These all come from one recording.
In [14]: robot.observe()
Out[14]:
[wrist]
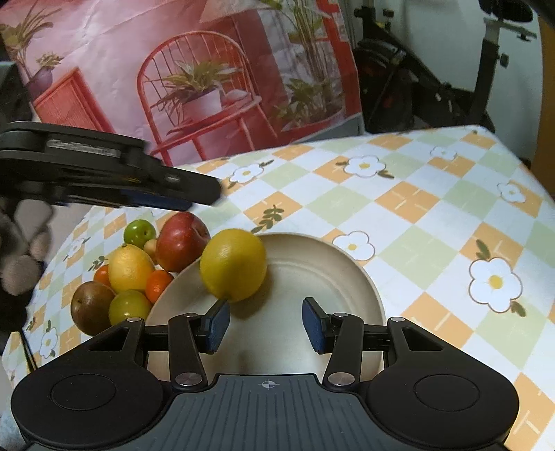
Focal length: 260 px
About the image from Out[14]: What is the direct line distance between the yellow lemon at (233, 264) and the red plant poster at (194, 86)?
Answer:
Approximately 81.5 cm.
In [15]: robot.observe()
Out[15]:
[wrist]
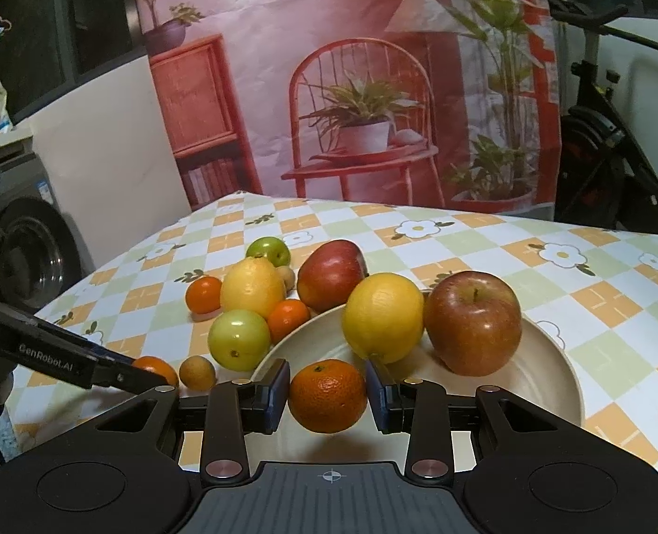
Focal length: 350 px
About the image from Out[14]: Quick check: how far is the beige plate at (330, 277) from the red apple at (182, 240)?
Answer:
Approximately 13.9 cm.
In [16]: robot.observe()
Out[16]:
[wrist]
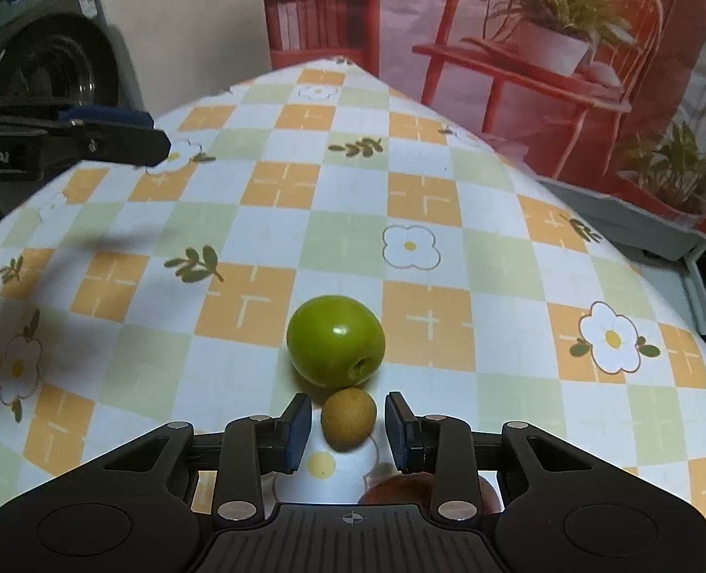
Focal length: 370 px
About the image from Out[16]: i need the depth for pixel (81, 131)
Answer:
Approximately 11.6 cm.
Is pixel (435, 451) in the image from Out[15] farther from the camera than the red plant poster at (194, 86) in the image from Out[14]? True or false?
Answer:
False.
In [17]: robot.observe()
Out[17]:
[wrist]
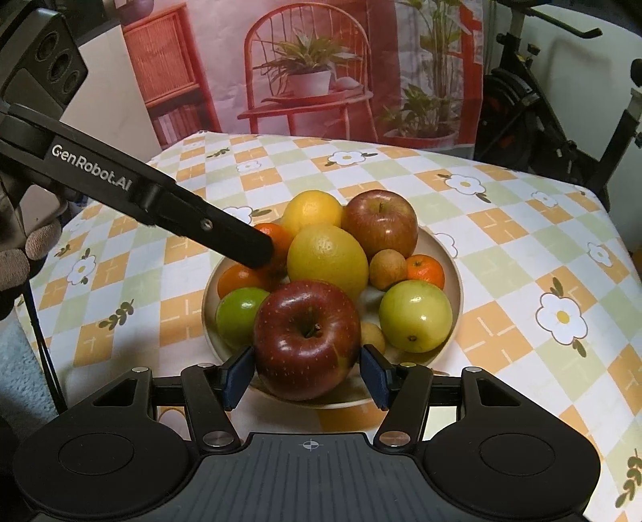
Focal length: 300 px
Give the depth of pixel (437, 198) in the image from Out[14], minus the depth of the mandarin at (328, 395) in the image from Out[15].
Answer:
10.5 cm.
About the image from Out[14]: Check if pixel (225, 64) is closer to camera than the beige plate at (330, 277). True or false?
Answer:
False.
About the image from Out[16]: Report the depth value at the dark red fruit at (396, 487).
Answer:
Approximately 12.6 cm.
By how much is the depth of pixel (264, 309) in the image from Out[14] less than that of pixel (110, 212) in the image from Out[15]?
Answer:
95.6 cm.
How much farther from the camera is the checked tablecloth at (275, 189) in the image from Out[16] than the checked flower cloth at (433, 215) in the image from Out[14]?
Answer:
5.8 cm.
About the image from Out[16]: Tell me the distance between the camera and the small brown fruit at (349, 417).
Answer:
Approximately 15.9 cm.
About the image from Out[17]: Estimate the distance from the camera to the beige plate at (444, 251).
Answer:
Approximately 22.1 cm.
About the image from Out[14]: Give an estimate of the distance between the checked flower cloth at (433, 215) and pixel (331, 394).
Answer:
Approximately 23.6 cm.
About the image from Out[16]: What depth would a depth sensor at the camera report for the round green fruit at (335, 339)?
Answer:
Approximately 16.3 cm.
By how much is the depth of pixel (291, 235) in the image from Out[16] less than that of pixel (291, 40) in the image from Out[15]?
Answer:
51.8 cm.
